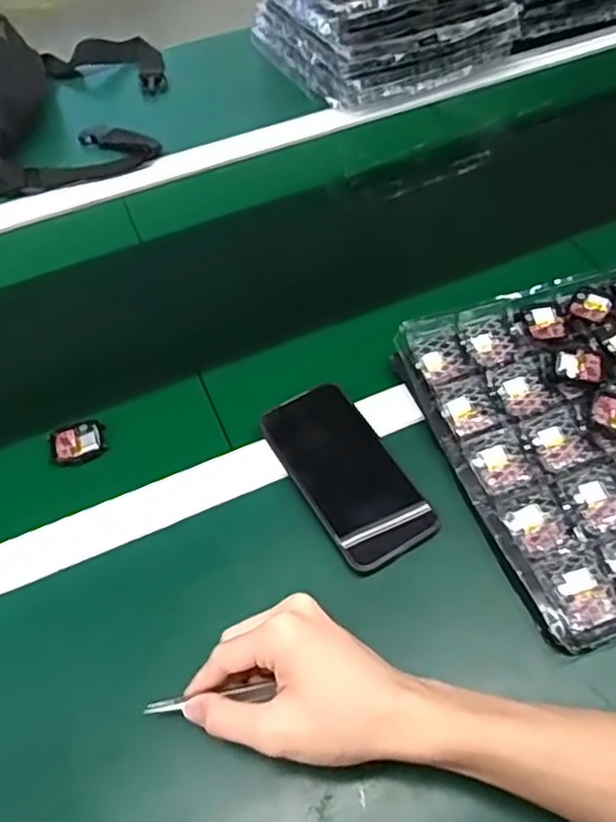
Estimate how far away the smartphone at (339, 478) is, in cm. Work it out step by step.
Edge pixels: (295, 397), (402, 554)
Actual size across the view ~ 15.0 cm
Apparent size = sqrt((402 - 295)**2 + (554 - 397)**2) = 190 px
Focal length ~ 680 px
Distance = focal length * actual size / apparent size = 680 * 15.0 / 190 = 53.7 cm
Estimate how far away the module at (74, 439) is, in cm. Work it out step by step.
Edge pixels: (50, 450), (105, 436)
Actual size across the view ~ 4.8 cm
Apparent size = sqrt((105 - 50)**2 + (450 - 436)**2) = 57 px
Distance = focal length * actual size / apparent size = 680 * 4.8 / 57 = 57.3 cm
